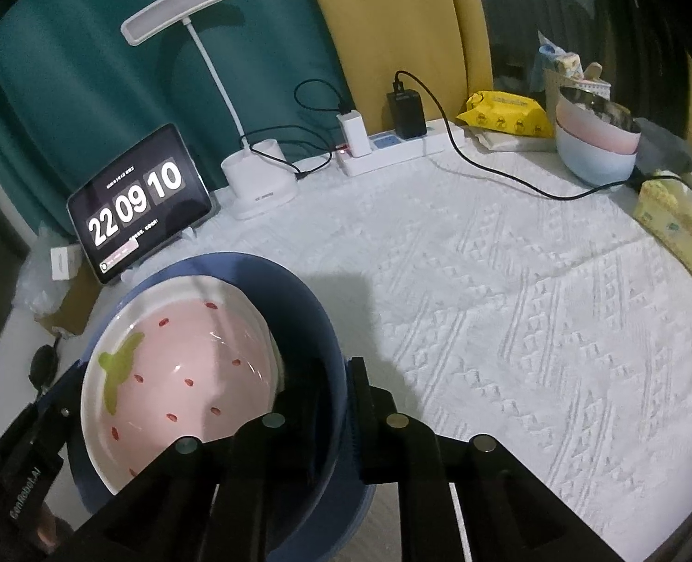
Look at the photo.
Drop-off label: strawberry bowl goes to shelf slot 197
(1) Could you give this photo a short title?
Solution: Robot gripper at a cluttered table
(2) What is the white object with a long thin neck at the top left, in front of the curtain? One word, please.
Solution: Lamp
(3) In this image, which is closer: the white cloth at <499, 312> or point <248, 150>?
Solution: white cloth at <499, 312>
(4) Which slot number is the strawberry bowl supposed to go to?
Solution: Slot 197
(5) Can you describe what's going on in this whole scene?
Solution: A black gripper reaches over a table covered with a textured white cloth, next to a pink strawberry-patterned bowl resting in a larger blue one. Behind it are a tablet-like screen showing a clock, a white desk lamp and a power strip with chargers plugged in. More bowls and yellow packages sit towards the right, with teal and yellow curtains at the back.
